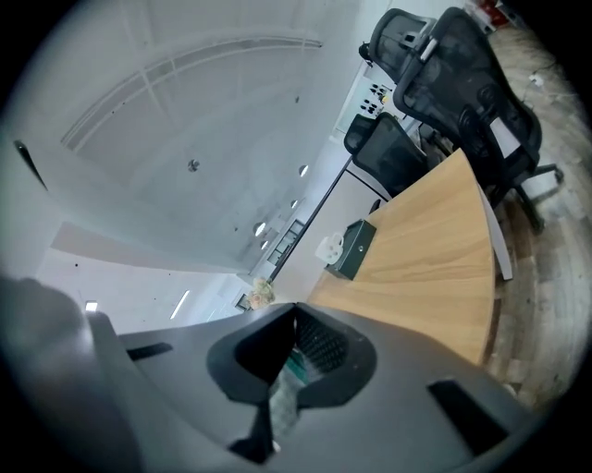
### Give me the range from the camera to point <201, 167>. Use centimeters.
About 246.2 centimeters from the camera.

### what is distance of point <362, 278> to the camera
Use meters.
Around 0.429 meters.

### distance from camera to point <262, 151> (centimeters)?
I'd say 364.2 centimeters.

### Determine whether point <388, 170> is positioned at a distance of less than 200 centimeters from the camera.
yes

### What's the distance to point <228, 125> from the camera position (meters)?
I'd say 2.340 meters.

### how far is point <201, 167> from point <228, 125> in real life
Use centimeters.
Around 107.1 centimeters, point to point.

